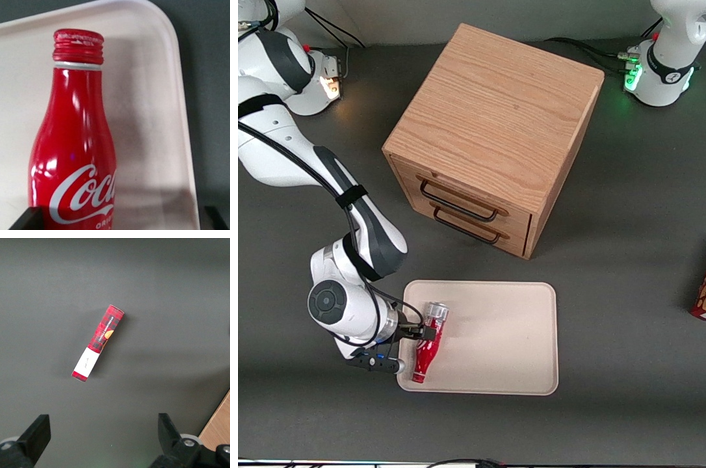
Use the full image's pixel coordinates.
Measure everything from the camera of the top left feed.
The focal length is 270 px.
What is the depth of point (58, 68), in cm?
14.2
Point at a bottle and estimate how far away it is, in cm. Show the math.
Pixel: (74, 160)
Edges: (30, 157), (115, 157)
Size in pixels = 115 - 30 = 85 px
Actual size ≈ 4.6 cm
Distance = focal length × actual size / size in pixels = 270 × 4.6 / 85 = 14.6 cm
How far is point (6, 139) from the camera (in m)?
0.195
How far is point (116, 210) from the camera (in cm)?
18.4
